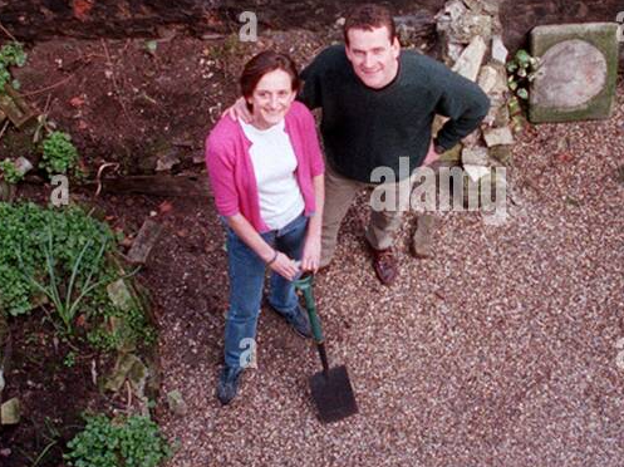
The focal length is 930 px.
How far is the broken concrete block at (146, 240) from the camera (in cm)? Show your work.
Opposite edges: (159, 217), (131, 264)
Physical size ≈ 33.5 cm
Size in the image = √((159 - 131)² + (264 - 217)²) = 55 px
Distance from the camera = focal length × physical size / size in the image = 930 × 33.5 / 55 = 566.5 cm
